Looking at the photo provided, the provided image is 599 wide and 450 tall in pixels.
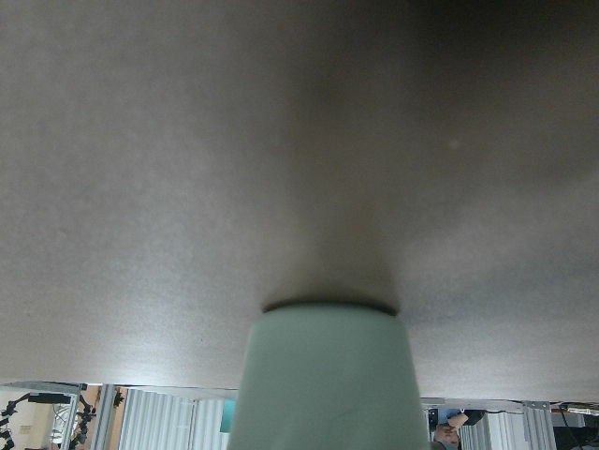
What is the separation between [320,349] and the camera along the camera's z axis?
133 mm

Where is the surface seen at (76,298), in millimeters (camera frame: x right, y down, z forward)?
(-78, 25, 152)

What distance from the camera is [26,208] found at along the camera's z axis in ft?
0.28

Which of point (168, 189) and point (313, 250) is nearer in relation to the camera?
point (168, 189)

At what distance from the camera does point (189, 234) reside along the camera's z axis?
0.09 meters

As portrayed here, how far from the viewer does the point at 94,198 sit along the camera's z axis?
0.08m

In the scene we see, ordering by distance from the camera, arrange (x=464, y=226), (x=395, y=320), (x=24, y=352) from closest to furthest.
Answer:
(x=464, y=226), (x=395, y=320), (x=24, y=352)

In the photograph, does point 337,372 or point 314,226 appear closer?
point 314,226

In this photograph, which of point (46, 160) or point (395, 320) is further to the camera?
point (395, 320)

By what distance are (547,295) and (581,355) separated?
138 mm

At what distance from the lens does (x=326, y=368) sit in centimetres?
12.9

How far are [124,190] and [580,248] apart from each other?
0.09 metres

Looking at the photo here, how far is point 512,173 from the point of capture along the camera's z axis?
66 mm

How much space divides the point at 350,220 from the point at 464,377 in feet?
1.08

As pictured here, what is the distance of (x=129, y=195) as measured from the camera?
0.255ft

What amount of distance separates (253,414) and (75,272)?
0.216 ft

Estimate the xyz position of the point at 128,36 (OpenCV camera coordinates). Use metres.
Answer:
(-0.018, -0.020, 0.045)

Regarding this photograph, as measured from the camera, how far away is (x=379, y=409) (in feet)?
0.41

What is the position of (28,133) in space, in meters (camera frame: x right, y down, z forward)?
(-0.038, -0.013, 0.061)

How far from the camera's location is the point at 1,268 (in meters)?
0.12

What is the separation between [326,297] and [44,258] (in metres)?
0.08

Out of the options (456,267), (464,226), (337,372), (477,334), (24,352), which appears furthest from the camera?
(24,352)
